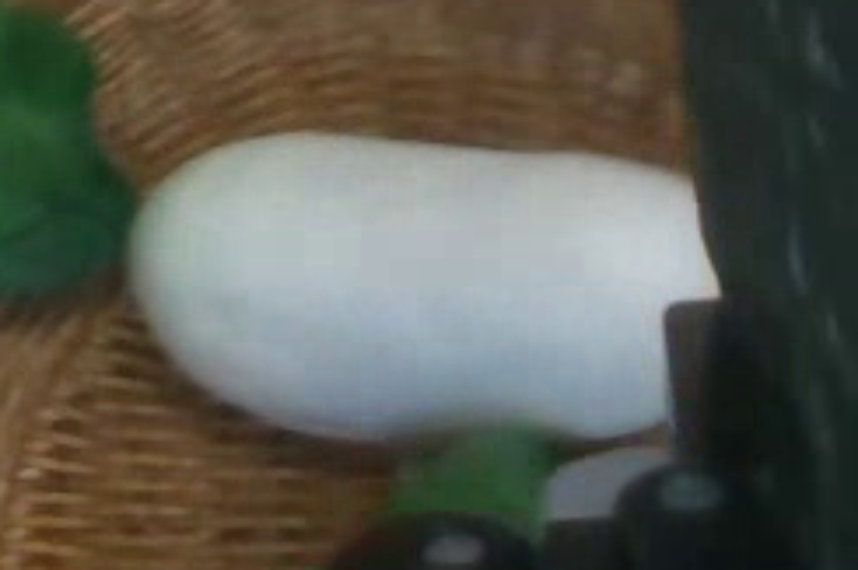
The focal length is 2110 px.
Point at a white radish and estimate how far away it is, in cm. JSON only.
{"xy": [355, 288], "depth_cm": 39.6}
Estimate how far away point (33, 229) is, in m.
0.430
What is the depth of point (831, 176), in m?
0.160
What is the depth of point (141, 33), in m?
0.439
